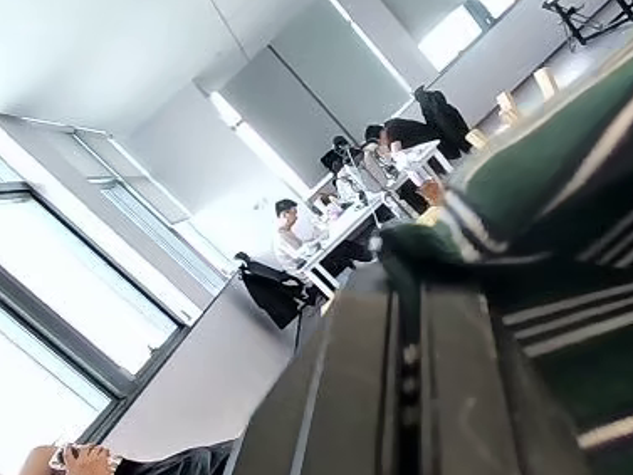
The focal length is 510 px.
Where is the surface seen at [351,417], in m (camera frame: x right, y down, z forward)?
(0.004, 0.020, 0.057)

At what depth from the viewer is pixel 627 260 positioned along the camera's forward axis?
83 mm

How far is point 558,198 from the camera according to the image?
0.232 feet

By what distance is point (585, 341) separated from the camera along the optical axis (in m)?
0.08

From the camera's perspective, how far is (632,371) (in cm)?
7.7

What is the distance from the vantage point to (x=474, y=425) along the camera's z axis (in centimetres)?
5.3

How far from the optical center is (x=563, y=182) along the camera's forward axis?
2.76 inches

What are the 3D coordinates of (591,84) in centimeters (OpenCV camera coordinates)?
(4.1, -2.3, 7.0)

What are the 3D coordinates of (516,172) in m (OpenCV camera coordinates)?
(0.030, -0.010, 0.074)

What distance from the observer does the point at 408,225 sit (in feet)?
0.26

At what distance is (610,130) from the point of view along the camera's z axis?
2.61 inches

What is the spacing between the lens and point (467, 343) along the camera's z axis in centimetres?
6.0
